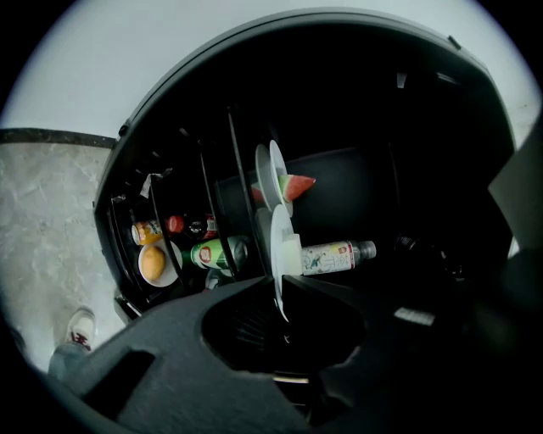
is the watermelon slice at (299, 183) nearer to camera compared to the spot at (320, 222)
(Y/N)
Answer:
Y
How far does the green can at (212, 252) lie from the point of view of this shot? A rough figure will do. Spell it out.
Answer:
twenty-three centimetres
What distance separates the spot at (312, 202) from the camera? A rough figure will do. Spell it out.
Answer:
thirty-four centimetres
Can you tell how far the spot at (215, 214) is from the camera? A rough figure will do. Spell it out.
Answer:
sixteen centimetres
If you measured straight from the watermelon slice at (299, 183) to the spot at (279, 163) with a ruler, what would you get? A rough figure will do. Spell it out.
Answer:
nine centimetres
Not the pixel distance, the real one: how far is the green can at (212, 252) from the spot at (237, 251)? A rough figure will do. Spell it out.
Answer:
five centimetres
